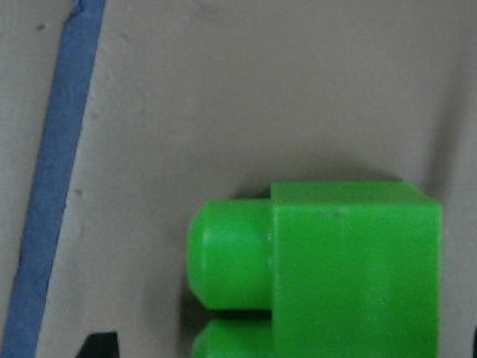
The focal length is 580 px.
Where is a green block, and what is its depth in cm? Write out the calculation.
Pixel: (338, 256)
Edges: (208, 308), (437, 308)
Size in the image = 437 − 208 = 229 px
Physical size ≈ 5.3 cm
Depth = focal length × physical size ÷ size in the image = 580 × 5.3 ÷ 229 = 13.4 cm
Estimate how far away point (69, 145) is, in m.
0.162
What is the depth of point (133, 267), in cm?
16.5
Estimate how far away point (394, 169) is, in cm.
16.2
